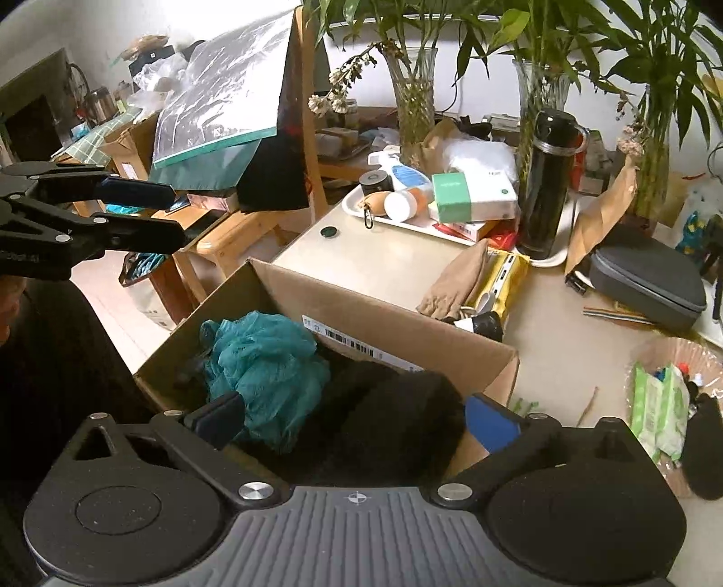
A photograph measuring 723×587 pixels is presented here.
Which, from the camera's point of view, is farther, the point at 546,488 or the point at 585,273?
the point at 585,273

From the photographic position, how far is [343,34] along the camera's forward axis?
93.9cm

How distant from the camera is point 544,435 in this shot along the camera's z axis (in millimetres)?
74

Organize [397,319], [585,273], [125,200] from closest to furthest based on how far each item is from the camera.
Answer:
[125,200] < [397,319] < [585,273]

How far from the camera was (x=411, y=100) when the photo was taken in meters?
0.572

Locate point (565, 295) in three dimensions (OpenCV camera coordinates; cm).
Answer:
(31.5, -2.7, 44.1)

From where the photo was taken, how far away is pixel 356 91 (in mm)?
1151

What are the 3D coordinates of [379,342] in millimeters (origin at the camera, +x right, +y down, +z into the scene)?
(19, 24, 284)

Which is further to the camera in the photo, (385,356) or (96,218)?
(385,356)

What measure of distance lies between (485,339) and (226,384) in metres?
0.204

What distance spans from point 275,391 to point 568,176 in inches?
18.07

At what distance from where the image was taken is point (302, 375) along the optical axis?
273 mm

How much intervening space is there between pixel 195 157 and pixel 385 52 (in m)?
0.545

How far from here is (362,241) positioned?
585mm

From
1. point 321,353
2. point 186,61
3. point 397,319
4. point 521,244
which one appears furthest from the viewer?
point 186,61

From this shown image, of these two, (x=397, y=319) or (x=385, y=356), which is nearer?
(x=397, y=319)

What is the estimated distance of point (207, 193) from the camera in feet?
2.524

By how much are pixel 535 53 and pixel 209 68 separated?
86.9cm

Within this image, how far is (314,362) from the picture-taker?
29.2 cm

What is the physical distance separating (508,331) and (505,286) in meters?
0.060

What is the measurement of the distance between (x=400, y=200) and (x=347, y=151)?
23.52 inches

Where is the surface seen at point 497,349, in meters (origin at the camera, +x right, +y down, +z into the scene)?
(0.096, 0.024, 0.218)

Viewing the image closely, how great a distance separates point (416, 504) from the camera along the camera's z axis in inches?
2.09
